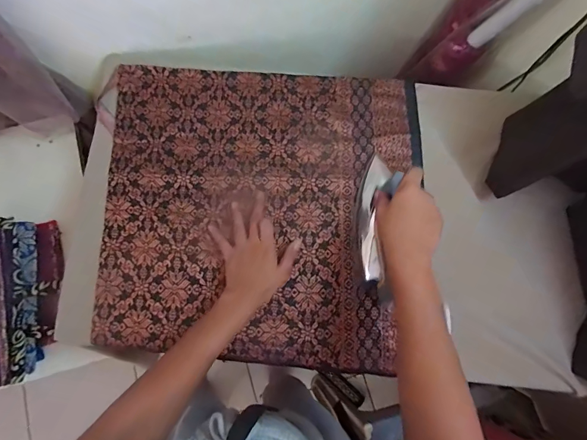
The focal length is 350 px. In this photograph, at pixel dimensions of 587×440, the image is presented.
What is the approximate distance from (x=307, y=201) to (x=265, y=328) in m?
0.204

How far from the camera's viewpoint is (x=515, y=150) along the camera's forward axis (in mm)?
510

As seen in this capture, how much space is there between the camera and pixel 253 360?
0.503 meters

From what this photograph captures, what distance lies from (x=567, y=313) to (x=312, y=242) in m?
0.384

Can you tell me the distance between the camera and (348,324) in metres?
0.525

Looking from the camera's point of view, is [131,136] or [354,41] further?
[354,41]

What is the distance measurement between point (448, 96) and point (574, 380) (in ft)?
1.532

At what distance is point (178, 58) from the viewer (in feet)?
2.120

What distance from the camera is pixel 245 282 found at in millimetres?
472

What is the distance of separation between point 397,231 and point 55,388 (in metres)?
1.775

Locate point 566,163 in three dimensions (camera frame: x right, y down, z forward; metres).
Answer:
(0.334, -0.070, 0.454)

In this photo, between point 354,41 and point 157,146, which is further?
point 354,41

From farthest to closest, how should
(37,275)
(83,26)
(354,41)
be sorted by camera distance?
1. (354,41)
2. (37,275)
3. (83,26)

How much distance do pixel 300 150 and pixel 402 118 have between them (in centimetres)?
18.1

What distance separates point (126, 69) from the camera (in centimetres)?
57.7

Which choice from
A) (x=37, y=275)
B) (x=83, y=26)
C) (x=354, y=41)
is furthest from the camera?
(x=354, y=41)

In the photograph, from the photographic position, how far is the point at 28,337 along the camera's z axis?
1.853ft

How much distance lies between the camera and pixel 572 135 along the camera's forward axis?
0.428 m

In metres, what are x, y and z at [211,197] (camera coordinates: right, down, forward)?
(-0.132, -0.036, 0.555)

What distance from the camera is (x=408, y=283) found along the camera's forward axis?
0.399 meters

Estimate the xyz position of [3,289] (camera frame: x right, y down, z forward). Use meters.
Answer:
(-0.465, 0.112, 0.538)

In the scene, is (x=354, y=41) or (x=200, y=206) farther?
(x=354, y=41)

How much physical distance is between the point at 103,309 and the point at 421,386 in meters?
0.435
